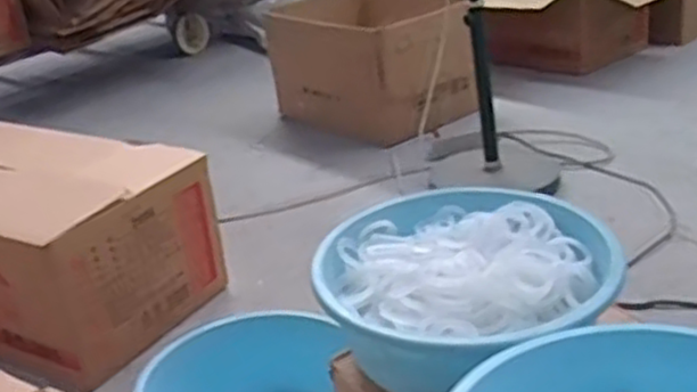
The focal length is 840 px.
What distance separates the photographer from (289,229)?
2.01 metres

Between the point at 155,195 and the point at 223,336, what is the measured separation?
0.34 meters

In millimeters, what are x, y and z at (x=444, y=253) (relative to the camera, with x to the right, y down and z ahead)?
(116, 70, 1017)

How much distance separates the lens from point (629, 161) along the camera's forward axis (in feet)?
7.02

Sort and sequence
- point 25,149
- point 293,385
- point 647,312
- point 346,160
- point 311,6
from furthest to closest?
point 311,6 > point 346,160 > point 25,149 > point 647,312 > point 293,385

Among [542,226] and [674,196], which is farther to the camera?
[674,196]

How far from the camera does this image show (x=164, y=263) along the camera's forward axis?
1.55 meters

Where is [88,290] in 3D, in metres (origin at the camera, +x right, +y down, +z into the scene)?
(-0.449, 0.162, 1.436)

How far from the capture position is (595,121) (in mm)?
2219

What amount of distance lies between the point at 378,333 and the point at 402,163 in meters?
1.33

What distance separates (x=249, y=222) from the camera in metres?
2.00

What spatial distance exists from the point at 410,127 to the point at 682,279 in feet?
2.84

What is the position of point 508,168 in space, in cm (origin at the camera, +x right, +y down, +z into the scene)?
(39.0, -6.8, 205.8)

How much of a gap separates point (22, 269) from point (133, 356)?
0.865 feet

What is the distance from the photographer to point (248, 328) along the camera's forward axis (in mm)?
1327

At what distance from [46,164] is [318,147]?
95.4cm

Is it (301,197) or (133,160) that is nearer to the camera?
(133,160)

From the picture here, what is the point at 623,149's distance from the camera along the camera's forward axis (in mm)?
2147

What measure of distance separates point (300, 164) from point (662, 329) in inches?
61.69

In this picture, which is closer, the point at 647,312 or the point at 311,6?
the point at 647,312

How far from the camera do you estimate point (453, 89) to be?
7.890 feet

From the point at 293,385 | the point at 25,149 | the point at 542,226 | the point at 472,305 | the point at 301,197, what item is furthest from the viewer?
the point at 301,197

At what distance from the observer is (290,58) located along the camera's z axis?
2520 mm
